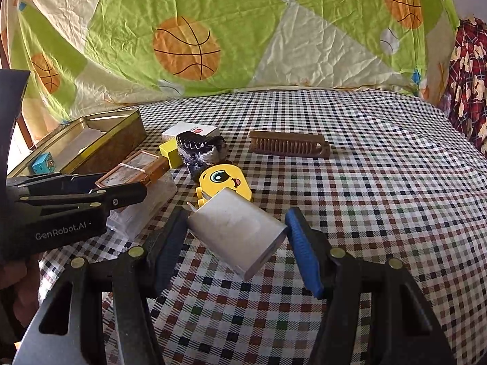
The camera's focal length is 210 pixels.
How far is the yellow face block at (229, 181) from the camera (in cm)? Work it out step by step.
True size ≈ 4.2 cm
Edges: (199, 178), (247, 183)
Size in pixels = sqrt((247 - 199)^2 + (183 - 178)^2) = 48 px
Depth = focal length * true size / size in pixels = 210 * 4.2 / 48 = 18.4 cm
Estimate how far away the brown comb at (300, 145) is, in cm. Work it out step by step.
True size ≈ 9.5 cm
Edges: (250, 142), (330, 147)
Size in pixels = sqrt((330 - 250)^2 + (147 - 142)^2) = 80 px
Depth = focal length * true size / size in pixels = 210 * 9.5 / 80 = 24.9 cm
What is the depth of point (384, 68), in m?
0.38
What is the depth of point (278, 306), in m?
0.10
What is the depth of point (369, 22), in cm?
32.6
